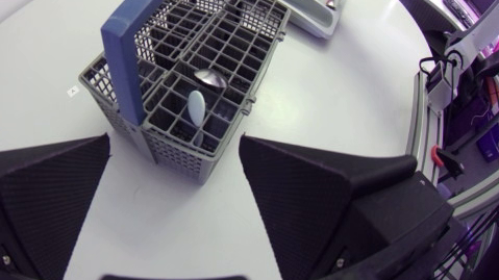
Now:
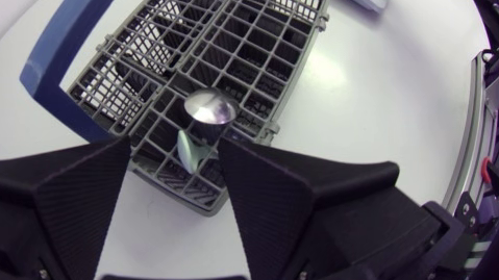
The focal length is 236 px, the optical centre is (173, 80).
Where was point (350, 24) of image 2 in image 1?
[302, 48]
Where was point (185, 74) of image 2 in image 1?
[186, 62]
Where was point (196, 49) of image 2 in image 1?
[193, 46]
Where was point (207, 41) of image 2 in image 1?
[200, 42]
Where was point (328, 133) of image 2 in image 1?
[287, 129]
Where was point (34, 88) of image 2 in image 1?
[121, 34]
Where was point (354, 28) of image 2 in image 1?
[305, 51]
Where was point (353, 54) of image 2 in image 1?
[304, 70]
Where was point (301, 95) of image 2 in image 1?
[262, 100]
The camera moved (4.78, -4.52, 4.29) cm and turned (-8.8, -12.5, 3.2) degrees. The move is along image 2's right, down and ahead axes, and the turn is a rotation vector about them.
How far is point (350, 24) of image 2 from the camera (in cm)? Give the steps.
Match in image 1: (302, 48)
Lens distortion: too large to triangulate
Estimated depth ≈ 26.5 cm
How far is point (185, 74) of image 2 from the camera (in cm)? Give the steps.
Match in image 1: (186, 62)
Lens distortion: small
Corrected for the turn = (186, 62) rotated by (8.8, 12.5, -3.2) degrees = (238, 21)
Disparity in x = 238 - 185 = 53 px
Pixels from centre = 238 - 173 = 65 px
Depth = (focal length · move right - pixels from centre · move ahead) / disparity = (236 · 4.78 - 65 · 4.29) / 53 = (1128.08 - 278.85) / 53 = 849.23 / 53 = 16.0 cm
